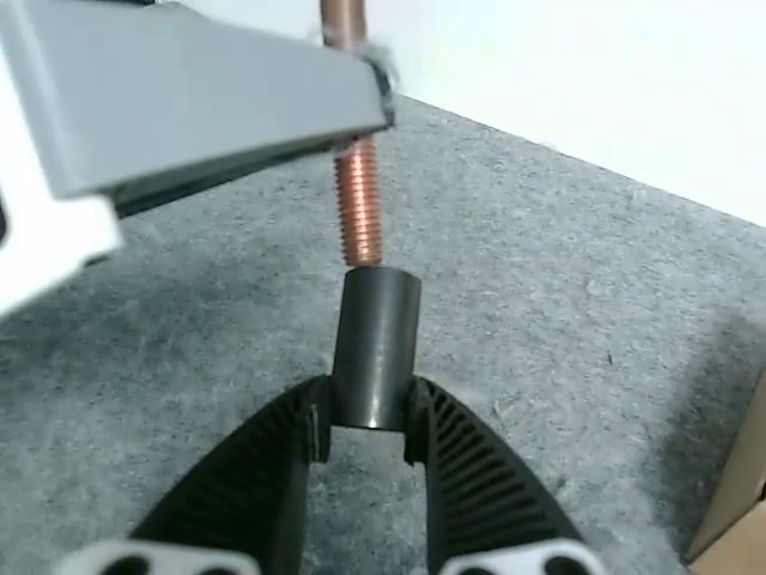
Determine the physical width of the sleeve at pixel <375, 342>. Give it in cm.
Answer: 1.9
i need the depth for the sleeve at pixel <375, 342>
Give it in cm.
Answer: 12.3
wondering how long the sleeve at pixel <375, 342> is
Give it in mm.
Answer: 37
